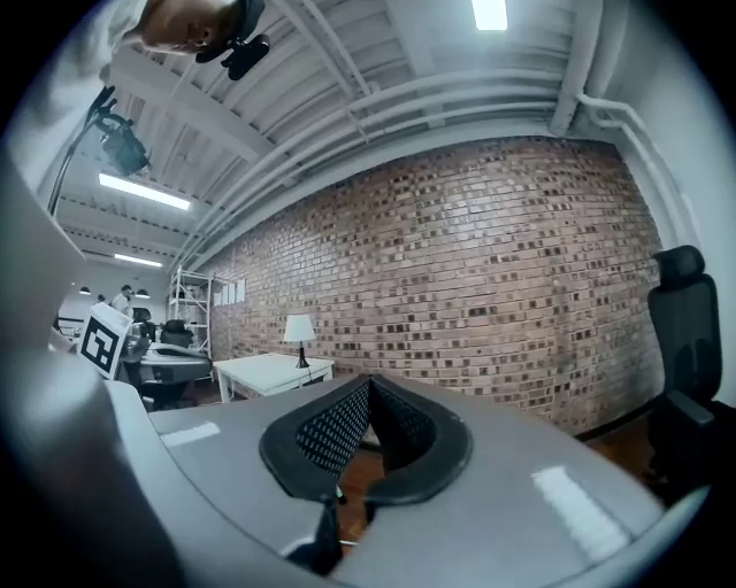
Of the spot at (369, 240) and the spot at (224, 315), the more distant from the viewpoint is the spot at (224, 315).
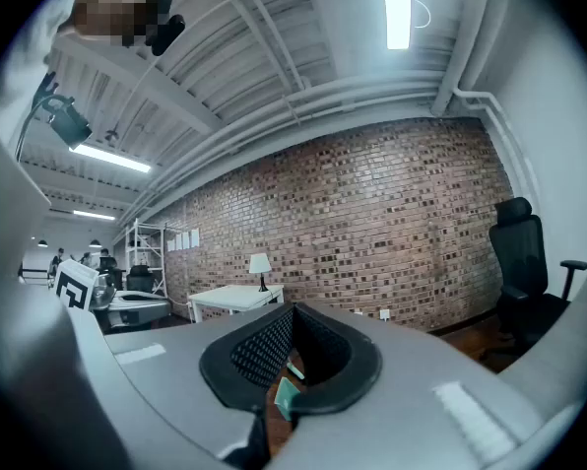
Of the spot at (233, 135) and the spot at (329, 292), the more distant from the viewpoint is the spot at (233, 135).
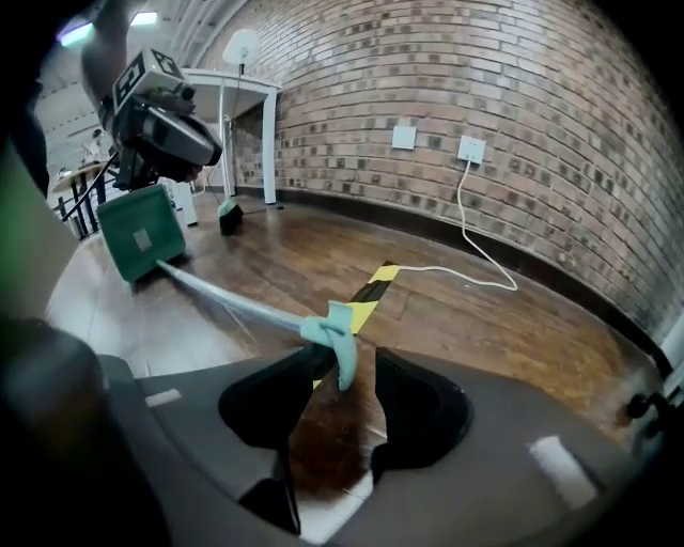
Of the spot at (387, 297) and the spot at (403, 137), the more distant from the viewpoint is the spot at (403, 137).
